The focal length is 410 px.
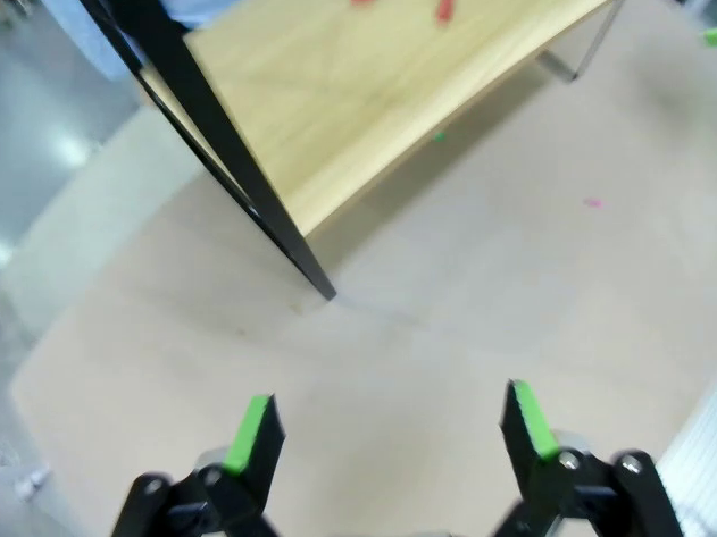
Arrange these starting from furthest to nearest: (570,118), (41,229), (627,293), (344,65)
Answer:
(41,229) > (570,118) > (627,293) > (344,65)

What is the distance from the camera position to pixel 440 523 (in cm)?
33.5

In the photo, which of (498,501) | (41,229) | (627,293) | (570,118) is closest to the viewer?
(498,501)

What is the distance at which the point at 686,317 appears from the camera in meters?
0.365

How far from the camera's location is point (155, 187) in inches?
52.23

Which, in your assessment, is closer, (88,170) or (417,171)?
(417,171)

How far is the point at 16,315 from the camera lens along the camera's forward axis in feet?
4.085

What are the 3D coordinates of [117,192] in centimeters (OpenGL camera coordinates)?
(-90.0, 28.8, -134.5)

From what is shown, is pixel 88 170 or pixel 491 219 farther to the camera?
pixel 88 170

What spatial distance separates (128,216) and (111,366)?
3.695ft

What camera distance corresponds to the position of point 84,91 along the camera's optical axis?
142.4 cm

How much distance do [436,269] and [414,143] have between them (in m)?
0.172

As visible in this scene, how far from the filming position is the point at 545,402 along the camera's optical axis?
1.171 feet

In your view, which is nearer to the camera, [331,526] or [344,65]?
[344,65]

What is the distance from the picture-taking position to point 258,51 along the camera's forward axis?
0.266 m

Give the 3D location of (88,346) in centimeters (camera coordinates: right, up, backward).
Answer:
(-30.1, -8.6, -38.5)

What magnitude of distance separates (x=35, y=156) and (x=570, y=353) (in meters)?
2.035

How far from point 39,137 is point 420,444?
194.5 cm

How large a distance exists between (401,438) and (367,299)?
0.443ft

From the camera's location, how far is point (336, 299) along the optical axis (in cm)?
38.8

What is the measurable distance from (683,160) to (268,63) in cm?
51.0

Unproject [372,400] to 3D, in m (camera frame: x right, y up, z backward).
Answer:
(0.013, -0.121, -0.366)

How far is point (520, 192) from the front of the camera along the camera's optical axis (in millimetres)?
405
